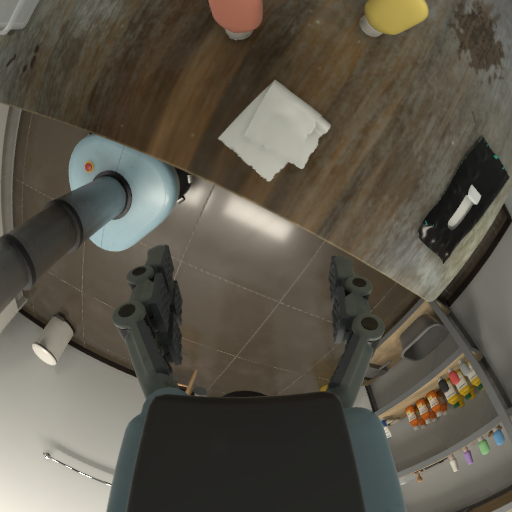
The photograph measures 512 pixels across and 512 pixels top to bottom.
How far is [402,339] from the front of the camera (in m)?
1.380

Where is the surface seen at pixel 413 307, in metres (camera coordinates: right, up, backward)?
(1.057, -0.346, -1.341)

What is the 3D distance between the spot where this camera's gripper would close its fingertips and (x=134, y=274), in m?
0.069

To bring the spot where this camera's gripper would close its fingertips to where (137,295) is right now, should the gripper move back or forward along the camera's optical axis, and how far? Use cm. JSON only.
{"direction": "back", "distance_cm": 4.9}

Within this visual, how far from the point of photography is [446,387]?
891 mm

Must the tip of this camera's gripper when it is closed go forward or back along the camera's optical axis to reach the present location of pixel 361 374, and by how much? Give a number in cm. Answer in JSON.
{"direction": "back", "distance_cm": 7.0}

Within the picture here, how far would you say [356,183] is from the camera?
280 millimetres

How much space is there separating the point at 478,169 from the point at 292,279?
42.78 inches

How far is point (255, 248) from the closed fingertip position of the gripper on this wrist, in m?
1.046

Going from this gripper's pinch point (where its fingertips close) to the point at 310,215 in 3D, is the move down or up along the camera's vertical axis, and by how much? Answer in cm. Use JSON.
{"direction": "up", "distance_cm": 6.4}

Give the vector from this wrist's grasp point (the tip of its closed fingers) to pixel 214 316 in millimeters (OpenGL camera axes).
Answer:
(-253, -360, -1279)

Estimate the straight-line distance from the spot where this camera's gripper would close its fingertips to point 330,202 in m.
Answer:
0.196

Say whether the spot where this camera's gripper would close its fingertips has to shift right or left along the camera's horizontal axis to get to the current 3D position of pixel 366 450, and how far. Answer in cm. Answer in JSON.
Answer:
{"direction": "right", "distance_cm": 2.6}

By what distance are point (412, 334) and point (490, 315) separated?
2.018 ft

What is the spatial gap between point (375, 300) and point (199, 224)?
115.2 cm

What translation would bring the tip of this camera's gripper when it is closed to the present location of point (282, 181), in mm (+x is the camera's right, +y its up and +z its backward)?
(35, 103, -136)

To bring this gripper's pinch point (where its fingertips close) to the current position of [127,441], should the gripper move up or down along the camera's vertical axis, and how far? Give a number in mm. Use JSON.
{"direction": "down", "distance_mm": 33}

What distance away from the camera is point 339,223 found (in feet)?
1.013

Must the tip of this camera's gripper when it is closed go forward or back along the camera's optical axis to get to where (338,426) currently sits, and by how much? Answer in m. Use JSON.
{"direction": "back", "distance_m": 0.119}

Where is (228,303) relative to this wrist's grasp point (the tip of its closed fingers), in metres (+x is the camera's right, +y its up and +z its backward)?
(-0.158, -0.265, -1.225)
